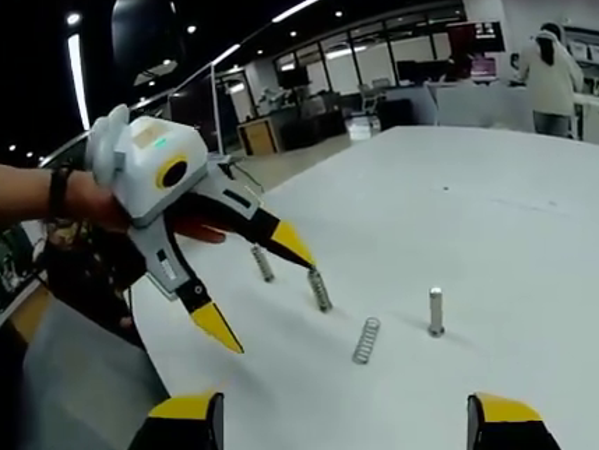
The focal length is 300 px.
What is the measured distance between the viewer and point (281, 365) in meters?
0.291

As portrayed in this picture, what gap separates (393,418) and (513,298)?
0.192 metres

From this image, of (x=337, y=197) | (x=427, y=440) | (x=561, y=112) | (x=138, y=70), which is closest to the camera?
(x=427, y=440)

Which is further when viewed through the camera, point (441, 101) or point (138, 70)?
point (138, 70)

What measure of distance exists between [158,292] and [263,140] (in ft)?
16.798

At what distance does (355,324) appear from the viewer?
1.020 ft

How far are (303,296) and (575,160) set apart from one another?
782mm

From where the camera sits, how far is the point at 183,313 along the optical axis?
44.1cm

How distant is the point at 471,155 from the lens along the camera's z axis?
0.678m

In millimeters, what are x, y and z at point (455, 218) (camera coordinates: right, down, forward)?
(252, -17, 434)

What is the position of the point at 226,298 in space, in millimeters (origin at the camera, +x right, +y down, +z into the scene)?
(-115, 110, 440)

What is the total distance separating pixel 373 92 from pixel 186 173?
19.229ft

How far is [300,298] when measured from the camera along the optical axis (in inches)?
15.08

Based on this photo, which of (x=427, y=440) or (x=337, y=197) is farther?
(x=337, y=197)

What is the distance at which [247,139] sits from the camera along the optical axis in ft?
18.123

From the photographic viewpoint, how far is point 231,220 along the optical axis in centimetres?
25.1

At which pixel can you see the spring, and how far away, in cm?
[366,340], 28.4 cm

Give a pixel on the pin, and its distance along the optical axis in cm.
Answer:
[436, 310], 24.5 cm

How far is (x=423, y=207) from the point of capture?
500mm
